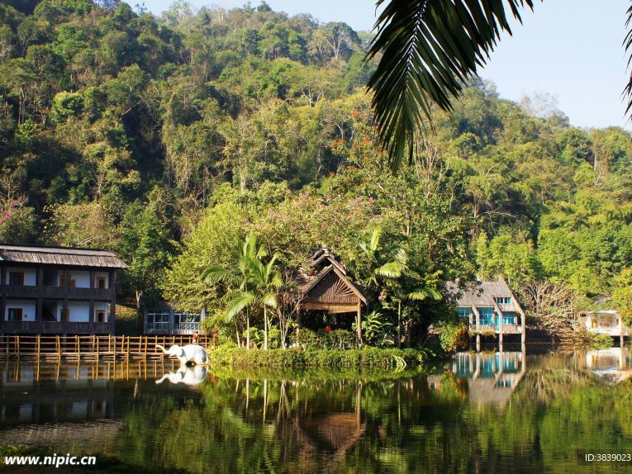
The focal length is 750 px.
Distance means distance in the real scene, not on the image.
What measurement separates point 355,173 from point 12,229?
24882 mm

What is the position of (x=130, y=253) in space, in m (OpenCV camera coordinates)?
(-12.77, 1.11, 52.36)

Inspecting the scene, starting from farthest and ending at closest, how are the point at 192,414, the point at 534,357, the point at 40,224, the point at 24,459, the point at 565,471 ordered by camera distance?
the point at 40,224 → the point at 534,357 → the point at 192,414 → the point at 565,471 → the point at 24,459

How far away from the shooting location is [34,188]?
58.3 m

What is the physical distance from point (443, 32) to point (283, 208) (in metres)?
30.6

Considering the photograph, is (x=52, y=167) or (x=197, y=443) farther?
(x=52, y=167)

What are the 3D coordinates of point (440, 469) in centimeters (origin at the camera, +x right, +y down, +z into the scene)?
(184, 342, 1104)

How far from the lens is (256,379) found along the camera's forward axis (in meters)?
25.2

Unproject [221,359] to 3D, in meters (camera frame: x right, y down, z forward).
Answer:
(-3.96, 5.17, 31.95)

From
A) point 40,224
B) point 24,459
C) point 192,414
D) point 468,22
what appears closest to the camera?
point 468,22

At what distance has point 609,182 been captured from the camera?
2996 inches

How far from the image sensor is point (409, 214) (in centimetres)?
3698

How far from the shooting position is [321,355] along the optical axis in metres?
30.3

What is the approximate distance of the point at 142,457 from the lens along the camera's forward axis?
11364mm

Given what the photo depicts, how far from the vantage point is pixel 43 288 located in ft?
144

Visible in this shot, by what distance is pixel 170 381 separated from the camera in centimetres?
2455

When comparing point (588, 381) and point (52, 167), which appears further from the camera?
point (52, 167)

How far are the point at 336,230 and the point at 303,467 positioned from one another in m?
23.3

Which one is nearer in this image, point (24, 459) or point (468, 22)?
point (468, 22)

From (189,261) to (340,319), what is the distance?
9.70 meters

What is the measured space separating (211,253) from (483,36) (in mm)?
33203

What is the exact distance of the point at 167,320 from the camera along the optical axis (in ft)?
173

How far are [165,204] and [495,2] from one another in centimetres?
6021
